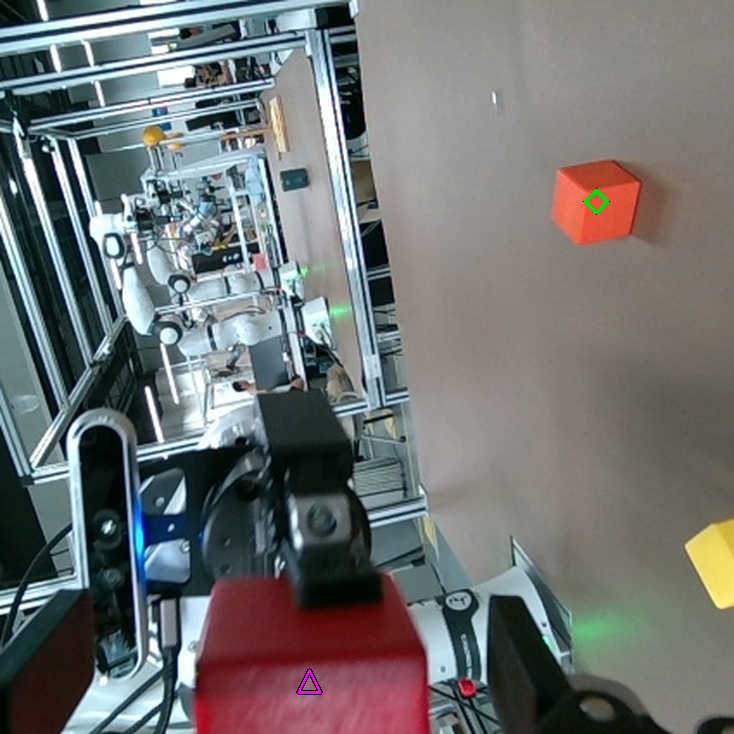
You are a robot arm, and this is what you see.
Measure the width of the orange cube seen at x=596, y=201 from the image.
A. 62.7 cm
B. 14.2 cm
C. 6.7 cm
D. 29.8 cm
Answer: C
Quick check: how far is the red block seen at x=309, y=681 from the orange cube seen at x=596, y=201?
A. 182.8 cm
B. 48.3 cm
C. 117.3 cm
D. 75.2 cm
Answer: B
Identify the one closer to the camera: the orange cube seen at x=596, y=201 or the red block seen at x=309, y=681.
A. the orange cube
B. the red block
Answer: B
